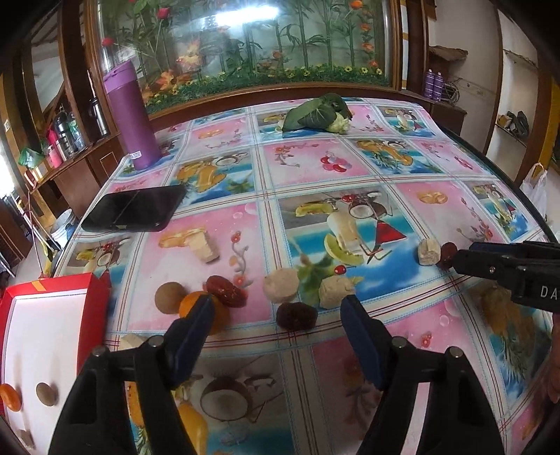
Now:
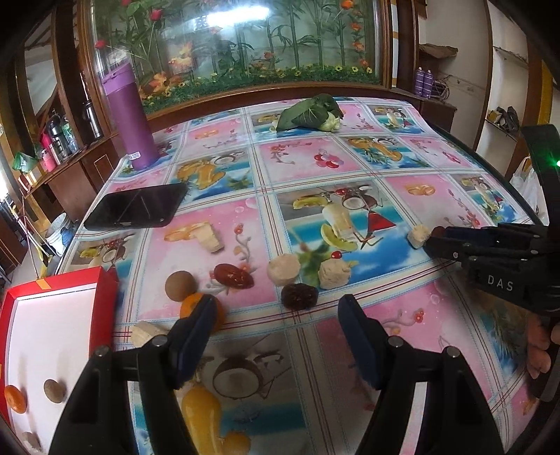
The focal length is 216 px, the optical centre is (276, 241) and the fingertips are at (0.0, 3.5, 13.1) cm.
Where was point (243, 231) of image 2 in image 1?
[241, 239]
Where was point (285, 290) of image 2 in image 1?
[282, 309]
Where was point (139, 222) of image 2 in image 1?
[135, 225]
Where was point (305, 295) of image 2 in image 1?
[303, 315]
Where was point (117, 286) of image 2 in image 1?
[109, 293]
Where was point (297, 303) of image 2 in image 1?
[294, 324]
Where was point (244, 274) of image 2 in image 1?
[238, 289]
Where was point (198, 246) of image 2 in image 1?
[192, 255]
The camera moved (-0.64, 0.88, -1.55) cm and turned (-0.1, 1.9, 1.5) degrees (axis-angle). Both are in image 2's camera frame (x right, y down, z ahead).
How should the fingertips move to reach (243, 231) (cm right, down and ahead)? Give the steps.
In image 1: (241, 239)
Lens distortion: small
Without the rotation = (241, 239) rotated by (0.1, -1.9, -1.5) degrees = (234, 240)
Disparity in x = 234 − 243 = -9 px, too small to triangulate
Depth by eye ≈ 20.5 cm
Right of the camera = (x − centre x) × depth / focal length = (243 − 276) × 20.5 / 216 = -3.1 cm
Down from the camera = (y − centre y) × depth / focal length = (231 − 241) × 20.5 / 216 = -0.9 cm
From the fingertips = (right, down, depth) − fingertips = (-3.1, -0.9, 20.5) − (0.0, 3.5, 13.1) = (-3.1, -4.4, 7.4) cm
Between the fingers? no
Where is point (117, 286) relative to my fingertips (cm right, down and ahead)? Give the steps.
In image 1: (109, 293)
Lens distortion: too large to triangulate
Depth by eye ≈ 17.1 cm
Right of the camera ≈ -16.2 cm
Down from the camera ≈ 4.6 cm
From the fingertips = (right, down, depth) − fingertips = (-16.2, 4.6, 17.1) − (0.0, 3.5, 13.1) = (-16.2, 1.1, 4.0) cm
Between the fingers? no
